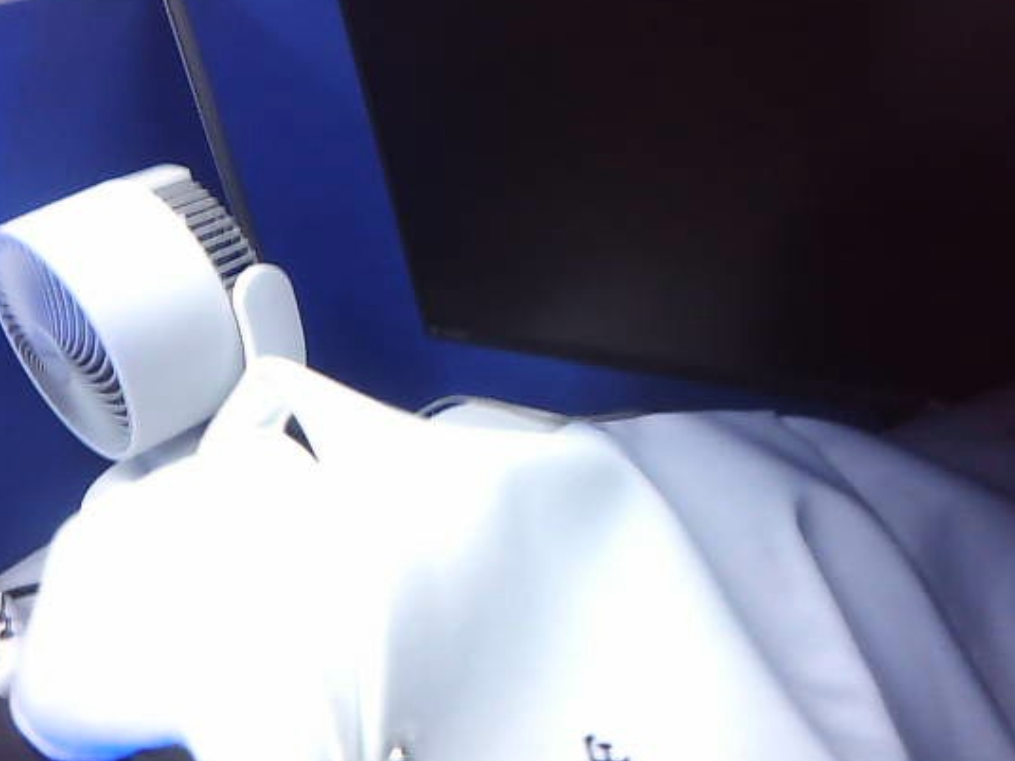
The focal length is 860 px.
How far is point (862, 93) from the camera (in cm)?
33.9
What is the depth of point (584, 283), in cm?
47.6
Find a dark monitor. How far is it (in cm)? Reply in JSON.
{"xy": [745, 178], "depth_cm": 38.7}
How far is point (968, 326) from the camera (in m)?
0.361
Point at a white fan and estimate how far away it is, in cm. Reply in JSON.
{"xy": [108, 283], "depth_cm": 63.7}
